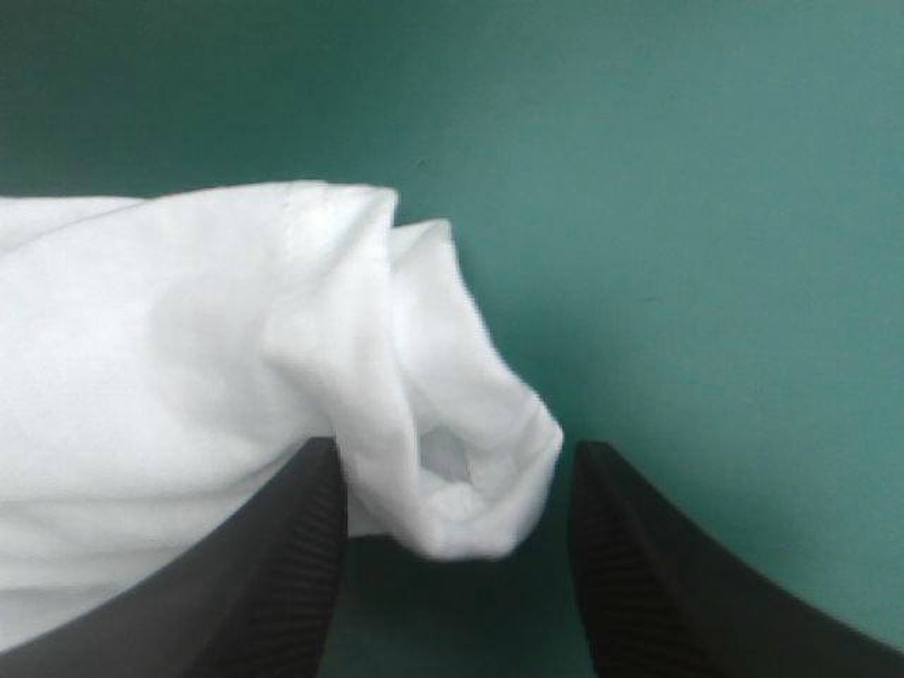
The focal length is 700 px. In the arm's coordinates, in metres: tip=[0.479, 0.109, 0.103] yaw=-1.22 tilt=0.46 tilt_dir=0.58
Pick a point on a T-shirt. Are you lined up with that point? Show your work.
T-shirt: at (452, 468)
Where the gripper would land: (460, 484)
Error right in the image ≈ -0.001 m
Error up in the image ≈ 0.003 m
Image right, in the arm's axes = (cos(yaw), sin(yaw)) = (cos(-1.22), sin(-1.22)) = (0.344, -0.939)
Image up, in the arm's axes = (-sin(yaw), cos(yaw)) = (0.939, 0.344)
Move = error right × image right + error up × image up = -0.001 × (0.344, -0.939) + 0.003 × (0.939, 0.344) = (0.002, 0.002) m
Goal = tip + move = (0.479, 0.109) + (0.002, 0.002) = (0.481, 0.111) m
Length of the move = √(0.002² + 0.002²) = 0.003 m
Lined up (within 0.02 m)? 0.003 < 0.02, so yes
